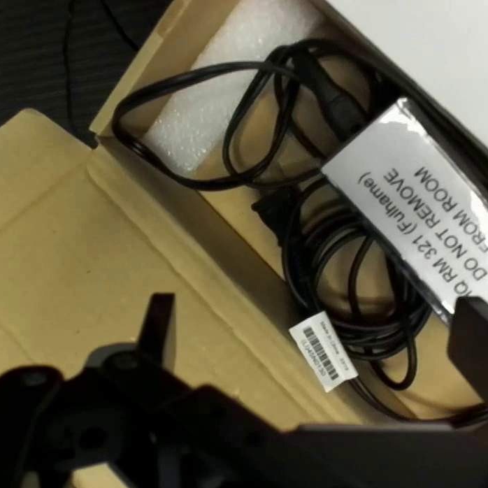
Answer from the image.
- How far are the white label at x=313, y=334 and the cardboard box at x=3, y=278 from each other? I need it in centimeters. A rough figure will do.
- ~16 cm
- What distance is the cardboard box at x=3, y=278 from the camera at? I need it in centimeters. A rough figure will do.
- ~27 cm
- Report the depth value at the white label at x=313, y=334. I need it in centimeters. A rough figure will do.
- ~23 cm
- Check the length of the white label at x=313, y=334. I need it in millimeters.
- ~32 mm
